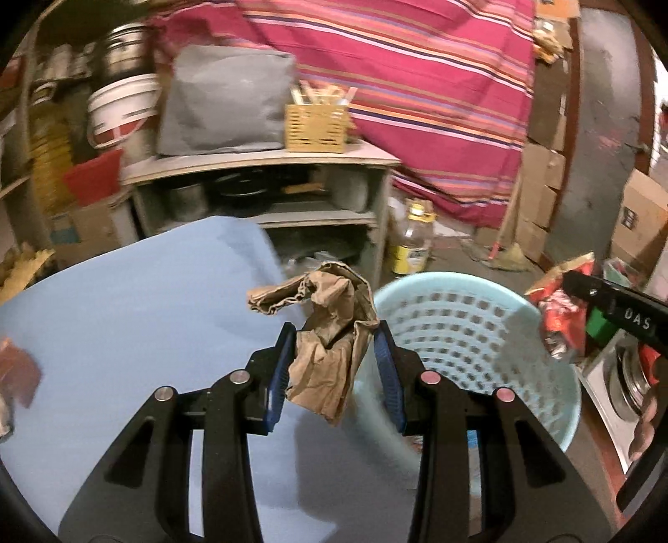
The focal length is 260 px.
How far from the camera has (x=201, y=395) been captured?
69mm

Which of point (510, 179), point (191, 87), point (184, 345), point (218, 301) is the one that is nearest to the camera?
point (184, 345)

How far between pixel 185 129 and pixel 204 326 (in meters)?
0.734

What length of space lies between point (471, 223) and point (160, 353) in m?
1.518

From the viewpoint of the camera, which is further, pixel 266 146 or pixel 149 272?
pixel 266 146

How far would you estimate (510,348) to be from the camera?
0.267m

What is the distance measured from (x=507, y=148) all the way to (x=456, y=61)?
544mm

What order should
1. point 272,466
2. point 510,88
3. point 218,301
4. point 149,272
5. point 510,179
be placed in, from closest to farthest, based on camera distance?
1. point 272,466
2. point 218,301
3. point 149,272
4. point 510,88
5. point 510,179

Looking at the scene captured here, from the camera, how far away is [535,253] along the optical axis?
48.91 inches

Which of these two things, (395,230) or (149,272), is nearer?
(149,272)

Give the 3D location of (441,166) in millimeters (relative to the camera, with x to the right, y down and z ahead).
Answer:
(485, -450, 1041)

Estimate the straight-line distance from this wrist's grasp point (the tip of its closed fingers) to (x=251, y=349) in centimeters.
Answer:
12.0

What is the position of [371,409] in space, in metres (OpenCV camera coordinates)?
(0.025, 0.096, 0.153)

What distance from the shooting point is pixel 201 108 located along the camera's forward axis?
56.0 cm

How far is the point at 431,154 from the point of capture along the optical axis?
3.274 ft

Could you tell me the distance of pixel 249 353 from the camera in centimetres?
21.2

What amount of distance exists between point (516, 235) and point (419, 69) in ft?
3.493

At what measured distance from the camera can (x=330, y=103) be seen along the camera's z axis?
23.50 inches

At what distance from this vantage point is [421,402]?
0.067 metres

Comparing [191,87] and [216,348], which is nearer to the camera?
[216,348]

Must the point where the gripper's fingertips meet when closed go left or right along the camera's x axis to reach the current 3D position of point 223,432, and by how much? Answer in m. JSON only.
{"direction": "left", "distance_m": 0.027}

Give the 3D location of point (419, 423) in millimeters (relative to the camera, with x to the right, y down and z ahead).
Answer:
(24, 45, 61)

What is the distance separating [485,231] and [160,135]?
5.536ft

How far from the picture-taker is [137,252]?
32.8 centimetres

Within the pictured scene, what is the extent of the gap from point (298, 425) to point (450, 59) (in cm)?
126.3

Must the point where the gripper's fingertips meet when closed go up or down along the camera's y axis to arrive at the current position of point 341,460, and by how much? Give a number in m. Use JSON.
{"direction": "down", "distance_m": 0.098}

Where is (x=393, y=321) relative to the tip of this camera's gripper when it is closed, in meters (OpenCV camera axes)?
(0.068, 0.029, 0.155)
